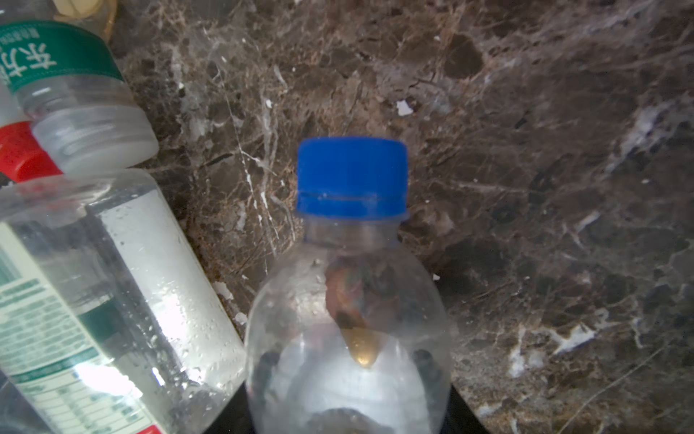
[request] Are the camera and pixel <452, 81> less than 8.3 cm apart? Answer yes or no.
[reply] no
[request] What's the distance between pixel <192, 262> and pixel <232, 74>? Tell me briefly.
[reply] The distance from pixel <192, 262> to pixel <232, 74> is 9.2 cm.
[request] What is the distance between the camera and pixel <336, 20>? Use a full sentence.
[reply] From the look of it, pixel <336, 20> is 11.2 cm from the camera.
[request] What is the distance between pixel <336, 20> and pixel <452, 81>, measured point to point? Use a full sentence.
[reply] Pixel <452, 81> lies at a distance from pixel <336, 20> of about 5.9 cm.
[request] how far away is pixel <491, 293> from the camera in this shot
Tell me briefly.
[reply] Pixel <491, 293> is at a depth of 12.3 cm.
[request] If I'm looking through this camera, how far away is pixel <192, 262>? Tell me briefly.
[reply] The distance between the lens and pixel <192, 262> is 12.4 cm.
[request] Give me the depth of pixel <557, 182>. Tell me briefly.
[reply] Measured from the camera, pixel <557, 182> is 11.0 cm away.
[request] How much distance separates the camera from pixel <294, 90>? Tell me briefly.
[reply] The z-distance from the camera to pixel <294, 90> is 12.0 cm.
